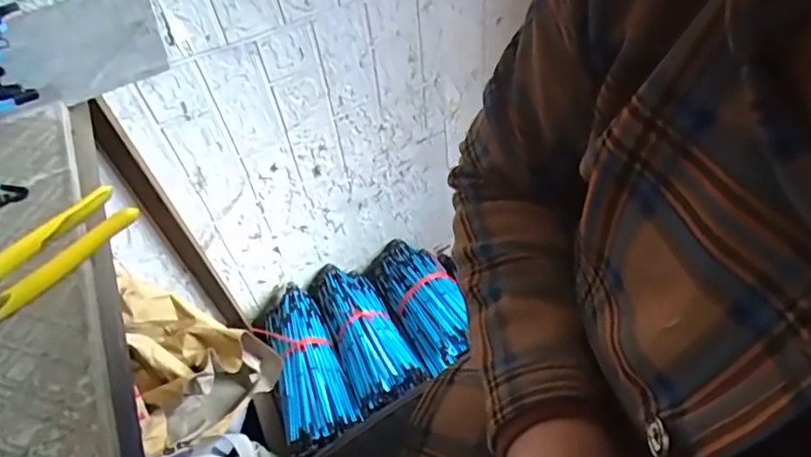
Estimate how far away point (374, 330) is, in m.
0.961
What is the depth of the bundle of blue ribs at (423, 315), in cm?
102.7
